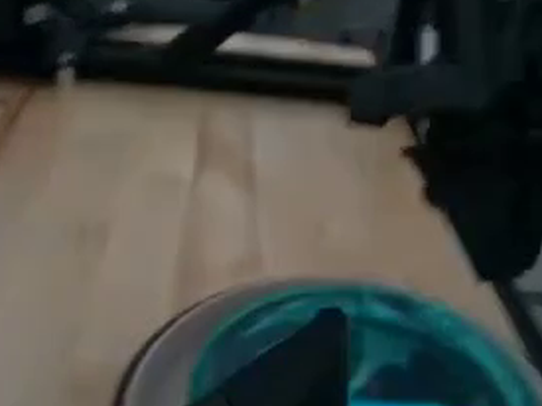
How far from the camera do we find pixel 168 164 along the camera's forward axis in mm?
512

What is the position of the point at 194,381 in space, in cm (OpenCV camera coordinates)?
(-3.4, 8.2, 30.4)

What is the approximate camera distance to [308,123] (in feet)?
1.982

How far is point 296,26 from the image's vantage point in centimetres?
354.4

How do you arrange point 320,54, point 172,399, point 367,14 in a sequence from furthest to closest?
point 367,14 → point 320,54 → point 172,399

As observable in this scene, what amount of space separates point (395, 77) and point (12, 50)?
1.503ft

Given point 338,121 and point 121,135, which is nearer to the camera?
point 121,135

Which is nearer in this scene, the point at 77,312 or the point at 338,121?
the point at 77,312

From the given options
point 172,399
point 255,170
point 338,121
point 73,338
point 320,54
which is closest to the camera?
point 172,399

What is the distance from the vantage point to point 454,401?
11.35 inches

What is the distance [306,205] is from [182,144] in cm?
12.5

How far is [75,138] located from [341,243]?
0.228 meters

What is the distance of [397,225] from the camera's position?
1.531 feet

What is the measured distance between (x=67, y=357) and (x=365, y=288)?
151mm

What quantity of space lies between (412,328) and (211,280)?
12.8 centimetres

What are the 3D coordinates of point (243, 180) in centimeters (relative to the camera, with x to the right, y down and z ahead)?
(-1.8, -1.7, 50.1)

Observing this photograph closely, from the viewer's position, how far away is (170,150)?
1.743 feet

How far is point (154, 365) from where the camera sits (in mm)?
309

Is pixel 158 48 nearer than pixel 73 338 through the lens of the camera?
No

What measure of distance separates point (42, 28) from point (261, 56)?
199mm

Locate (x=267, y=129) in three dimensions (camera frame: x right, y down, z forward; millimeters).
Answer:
(-1, -65, 586)

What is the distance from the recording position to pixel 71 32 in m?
0.644

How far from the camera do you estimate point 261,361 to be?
8.5 cm
